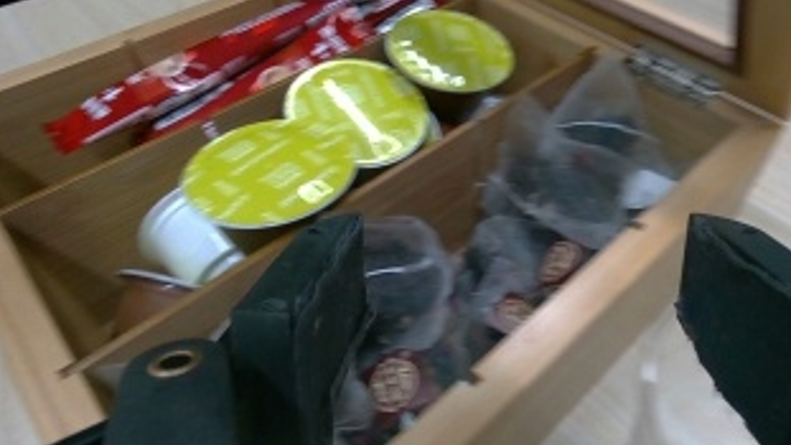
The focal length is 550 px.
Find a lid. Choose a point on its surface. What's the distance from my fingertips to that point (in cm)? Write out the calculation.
Where the fingertips would meet: pixel (518, 245), depth ~ 11.2 cm
Lid: pixel (270, 171), depth ~ 17.0 cm
Forward = object depth - fingertip depth = 17.0 - 11.2 = 5.8 cm
Right of the fingertips ~ -7.2 cm
Down from the fingertips ~ -1.9 cm
Distance = sqrt(forward**2 + right**2 + down**2) = sqrt(5.8**2 + (-7.2)**2 + (-1.9)**2) = 9.4 cm
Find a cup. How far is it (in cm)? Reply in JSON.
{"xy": [184, 242], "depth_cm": 19.1}
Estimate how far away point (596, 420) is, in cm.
20.3
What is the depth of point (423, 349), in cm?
15.9
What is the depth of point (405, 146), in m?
0.207
